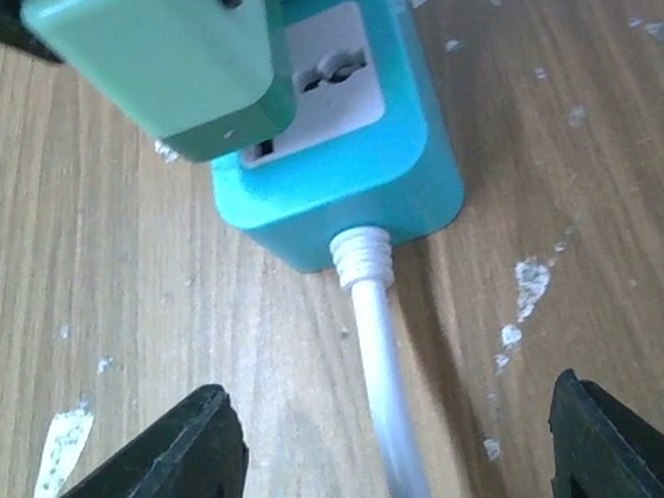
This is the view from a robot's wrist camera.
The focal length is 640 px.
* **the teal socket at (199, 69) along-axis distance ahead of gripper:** 3.1 cm
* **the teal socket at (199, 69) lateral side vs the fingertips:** left
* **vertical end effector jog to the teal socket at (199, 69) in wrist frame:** up by 4.5 cm
